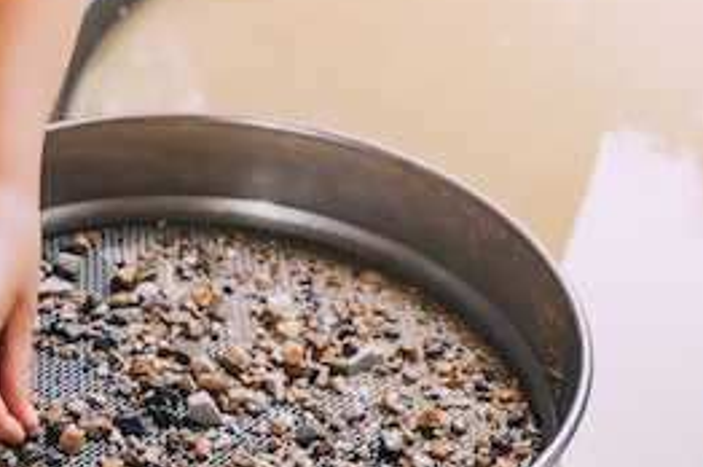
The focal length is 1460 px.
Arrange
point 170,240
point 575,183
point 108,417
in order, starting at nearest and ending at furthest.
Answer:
1. point 108,417
2. point 170,240
3. point 575,183

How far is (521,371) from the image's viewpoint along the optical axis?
0.91m

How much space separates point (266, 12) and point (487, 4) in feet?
0.69

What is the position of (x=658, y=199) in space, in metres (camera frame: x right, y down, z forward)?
(0.25, -0.03, 1.23)

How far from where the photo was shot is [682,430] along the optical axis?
3.41 ft

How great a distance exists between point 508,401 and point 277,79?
0.50 m

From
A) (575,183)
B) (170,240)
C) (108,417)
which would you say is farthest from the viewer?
(575,183)

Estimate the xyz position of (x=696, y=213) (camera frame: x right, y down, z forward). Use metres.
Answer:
(0.28, -0.02, 1.22)

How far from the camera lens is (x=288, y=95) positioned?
1.28 metres

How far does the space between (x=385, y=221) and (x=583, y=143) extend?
36 cm

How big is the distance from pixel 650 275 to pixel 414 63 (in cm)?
31

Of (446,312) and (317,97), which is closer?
(446,312)

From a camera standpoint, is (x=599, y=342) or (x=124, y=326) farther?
(x=599, y=342)

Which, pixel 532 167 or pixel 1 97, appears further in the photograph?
pixel 532 167

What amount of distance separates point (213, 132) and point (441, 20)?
1.59 feet

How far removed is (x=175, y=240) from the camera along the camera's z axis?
99cm

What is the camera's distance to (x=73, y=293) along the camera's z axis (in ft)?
3.00

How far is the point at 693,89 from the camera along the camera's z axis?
1.34 meters

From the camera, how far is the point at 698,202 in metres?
1.23

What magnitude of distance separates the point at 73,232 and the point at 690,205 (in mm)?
524

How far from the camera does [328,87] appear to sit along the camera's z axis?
130cm

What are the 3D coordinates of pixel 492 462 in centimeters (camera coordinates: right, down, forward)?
(8, 13, 83)

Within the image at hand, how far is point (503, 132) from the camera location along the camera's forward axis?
4.19ft
